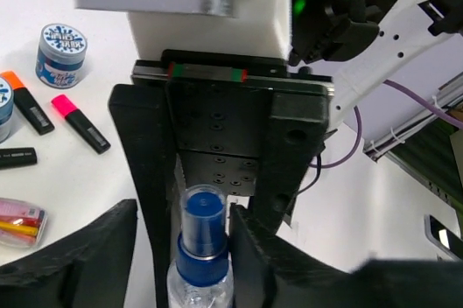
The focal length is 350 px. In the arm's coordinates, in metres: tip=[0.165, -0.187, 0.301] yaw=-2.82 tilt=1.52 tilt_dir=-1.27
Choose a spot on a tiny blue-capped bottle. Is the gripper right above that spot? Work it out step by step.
Tiny blue-capped bottle: pixel (199, 276)
Where the gripper would land: (169, 221)
Offset right in the image ≈ 0.011 m
Offset up in the image ≈ -0.026 m
Image right, in the arm's axes = (cos(yaw), sin(yaw)) = (cos(-2.82), sin(-2.82)) = (-0.949, -0.316)
Image up, in the arm's axes = (-sin(yaw), cos(yaw)) = (0.316, -0.949)
Move = offset right × image right + offset up × image up = 0.011 × (-0.949, -0.316) + (-0.026) × (0.316, -0.949) = (-0.019, 0.021) m
New position = tip + move = (0.165, -0.187) + (-0.019, 0.021) = (0.146, -0.166) m
Distance to move = √((-0.019)² + 0.021²) = 0.028 m
Lined up (within 0.02 m)? 0.028 ≥ 0.02, so no
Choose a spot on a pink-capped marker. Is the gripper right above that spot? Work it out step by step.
Pink-capped marker: pixel (73, 115)
Where the gripper would land: (169, 221)
Offset right in the image ≈ -0.058 m
Offset up in the image ≈ 0.281 m
Image right, in the arm's axes = (cos(yaw), sin(yaw)) = (cos(-2.82), sin(-2.82)) = (-0.949, -0.316)
Image up, in the arm's axes = (-sin(yaw), cos(yaw)) = (0.316, -0.949)
Move = offset right × image right + offset up × image up = -0.058 × (-0.949, -0.316) + 0.281 × (0.316, -0.949) = (0.144, -0.248) m
New position = tip + move = (0.165, -0.187) + (0.144, -0.248) = (0.309, -0.435) m
Distance to move = √(0.144² + (-0.248)²) = 0.287 m
Lined up (within 0.02 m)? 0.287 ≥ 0.02, so no
